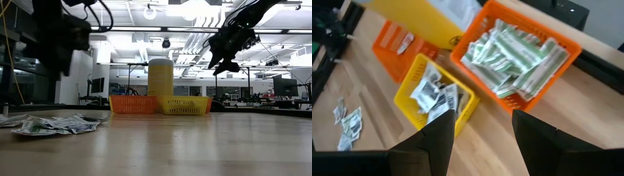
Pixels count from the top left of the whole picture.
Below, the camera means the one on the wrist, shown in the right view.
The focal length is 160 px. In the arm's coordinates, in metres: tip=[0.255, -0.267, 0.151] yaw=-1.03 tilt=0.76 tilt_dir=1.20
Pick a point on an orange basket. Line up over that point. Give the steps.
Orange basket: pixel (565, 49)
Where the gripper would land: (529, 119)
Error right in the picture ≈ 0.058 m
Error up in the picture ≈ 0.083 m
Picture right, in the arm's axes = (cos(yaw), sin(yaw)) = (cos(-1.03), sin(-1.03)) = (0.515, -0.857)
Picture up, in the arm's axes = (-sin(yaw), cos(yaw)) = (0.857, 0.515)
Move = error right × picture right + error up × picture up = 0.058 × (0.515, -0.857) + 0.083 × (0.857, 0.515) = (0.101, -0.007) m
New position = tip + move = (0.255, -0.267) + (0.101, -0.007) = (0.356, -0.274) m
Length of the move = √(0.101² + (-0.007)²) = 0.101 m
Lined up to begin with (within 0.02 m)? 0.101 ≥ 0.02, so no
